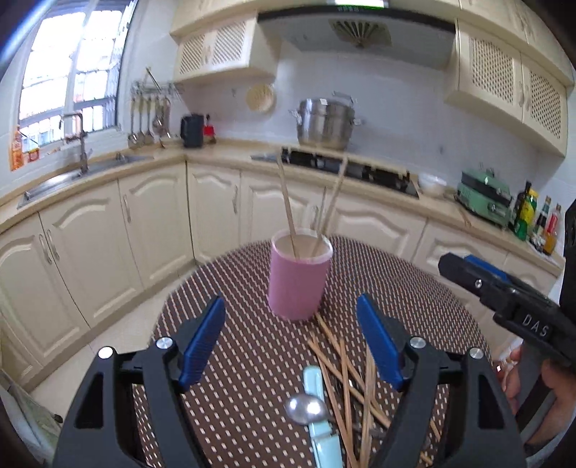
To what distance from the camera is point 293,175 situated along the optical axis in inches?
33.81

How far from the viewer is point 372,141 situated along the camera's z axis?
116.4cm

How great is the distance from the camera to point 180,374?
0.190 feet

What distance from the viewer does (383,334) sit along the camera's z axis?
0.265 feet

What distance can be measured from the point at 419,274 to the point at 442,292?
73 mm

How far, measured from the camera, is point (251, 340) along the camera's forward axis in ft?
0.91

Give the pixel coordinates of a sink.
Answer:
(72,172)

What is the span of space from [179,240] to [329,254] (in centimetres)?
121.0

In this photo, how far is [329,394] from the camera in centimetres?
20.4

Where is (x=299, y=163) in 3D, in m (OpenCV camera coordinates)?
(0.043, -0.350, 0.957)

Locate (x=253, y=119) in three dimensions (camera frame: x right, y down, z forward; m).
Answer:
(-0.263, -0.889, 1.435)

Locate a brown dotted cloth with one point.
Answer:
(230, 324)

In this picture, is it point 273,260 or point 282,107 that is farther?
point 282,107

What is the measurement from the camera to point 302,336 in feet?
0.96

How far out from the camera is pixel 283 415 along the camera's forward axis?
0.614 feet

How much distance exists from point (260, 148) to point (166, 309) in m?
1.25

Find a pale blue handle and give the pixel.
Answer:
(327, 451)

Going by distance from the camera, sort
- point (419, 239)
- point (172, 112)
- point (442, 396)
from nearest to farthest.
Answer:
point (442, 396) → point (419, 239) → point (172, 112)

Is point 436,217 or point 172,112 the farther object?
point 172,112

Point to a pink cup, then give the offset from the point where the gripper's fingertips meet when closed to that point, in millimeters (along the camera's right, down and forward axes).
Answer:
[296,281], offset (9, 15, 148)

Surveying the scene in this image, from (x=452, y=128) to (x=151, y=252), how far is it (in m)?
1.86
